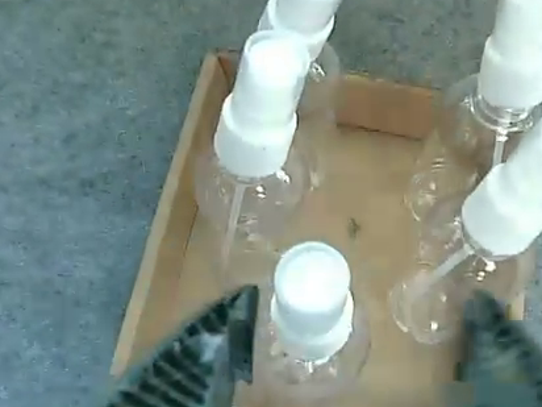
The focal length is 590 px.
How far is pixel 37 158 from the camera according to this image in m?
0.311

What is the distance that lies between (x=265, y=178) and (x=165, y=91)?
0.490 feet

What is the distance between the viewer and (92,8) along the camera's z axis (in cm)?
34.6

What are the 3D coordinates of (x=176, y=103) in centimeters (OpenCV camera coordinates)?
(-5.0, -5.3, 32.1)

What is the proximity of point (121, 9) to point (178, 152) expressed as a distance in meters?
0.127

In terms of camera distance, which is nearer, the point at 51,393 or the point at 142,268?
the point at 142,268

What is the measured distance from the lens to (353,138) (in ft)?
1.017

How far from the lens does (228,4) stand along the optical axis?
0.345 m

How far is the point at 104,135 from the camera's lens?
31.5 centimetres

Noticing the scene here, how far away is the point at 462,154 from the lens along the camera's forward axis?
0.225 metres

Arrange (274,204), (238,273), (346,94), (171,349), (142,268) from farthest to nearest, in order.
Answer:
(346,94) → (238,273) → (142,268) → (274,204) → (171,349)

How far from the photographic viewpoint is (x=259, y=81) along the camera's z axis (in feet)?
0.515

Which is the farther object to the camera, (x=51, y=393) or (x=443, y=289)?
(x=51, y=393)

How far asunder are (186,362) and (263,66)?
8.4cm

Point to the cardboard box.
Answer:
[154,240]

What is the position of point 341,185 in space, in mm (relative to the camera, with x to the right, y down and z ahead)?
(36, -9, 300)

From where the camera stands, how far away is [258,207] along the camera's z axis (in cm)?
20.9

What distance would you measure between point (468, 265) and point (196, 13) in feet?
0.737
